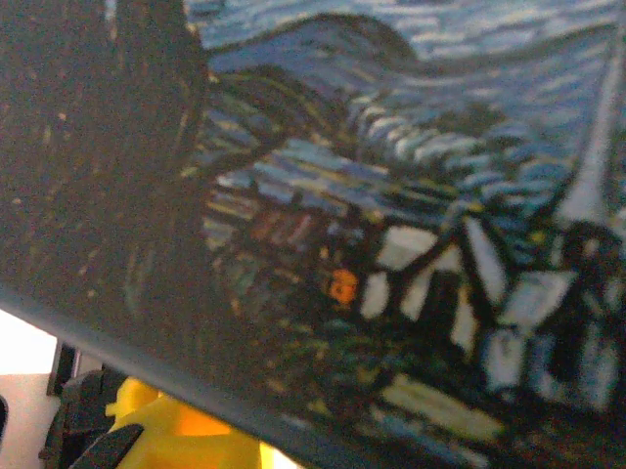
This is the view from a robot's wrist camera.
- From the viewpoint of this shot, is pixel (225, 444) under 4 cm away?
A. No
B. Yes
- A. No
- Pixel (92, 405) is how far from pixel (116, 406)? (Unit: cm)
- 0.9 cm.
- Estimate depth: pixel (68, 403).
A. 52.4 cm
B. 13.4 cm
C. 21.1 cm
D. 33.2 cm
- B. 13.4 cm
